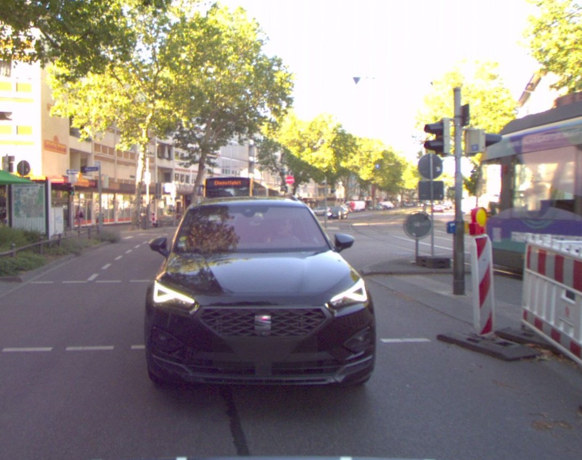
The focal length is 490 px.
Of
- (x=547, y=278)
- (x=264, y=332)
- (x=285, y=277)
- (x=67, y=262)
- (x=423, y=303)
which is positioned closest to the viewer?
(x=264, y=332)

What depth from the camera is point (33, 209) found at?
14.9m

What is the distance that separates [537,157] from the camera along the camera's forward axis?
33.2ft

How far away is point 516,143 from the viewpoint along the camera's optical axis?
1071cm

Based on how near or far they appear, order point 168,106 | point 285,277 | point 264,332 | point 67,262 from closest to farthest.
point 264,332 → point 285,277 → point 67,262 → point 168,106

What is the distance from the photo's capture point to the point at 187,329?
350cm

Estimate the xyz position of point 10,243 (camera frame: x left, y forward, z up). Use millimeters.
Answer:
(6946, 10769, -357)

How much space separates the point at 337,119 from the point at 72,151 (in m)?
51.5

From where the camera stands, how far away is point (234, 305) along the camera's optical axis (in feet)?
11.6

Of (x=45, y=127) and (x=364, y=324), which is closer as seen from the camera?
(x=364, y=324)

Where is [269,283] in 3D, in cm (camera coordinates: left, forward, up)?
(23, 403, -43)

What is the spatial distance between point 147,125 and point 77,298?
2267cm

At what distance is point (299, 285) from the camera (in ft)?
13.2

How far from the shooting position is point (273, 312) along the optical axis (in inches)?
139

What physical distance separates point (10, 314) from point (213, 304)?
16.8ft

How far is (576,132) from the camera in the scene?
9.32 meters

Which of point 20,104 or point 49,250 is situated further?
point 20,104

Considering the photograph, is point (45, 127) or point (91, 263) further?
point (45, 127)

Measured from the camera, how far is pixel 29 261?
1046 centimetres

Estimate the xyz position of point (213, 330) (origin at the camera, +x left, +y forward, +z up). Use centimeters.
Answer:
(56, 329, -69)

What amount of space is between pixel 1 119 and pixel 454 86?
49.0 m

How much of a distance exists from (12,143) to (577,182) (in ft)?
97.9

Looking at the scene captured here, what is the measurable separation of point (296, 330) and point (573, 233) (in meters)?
7.51
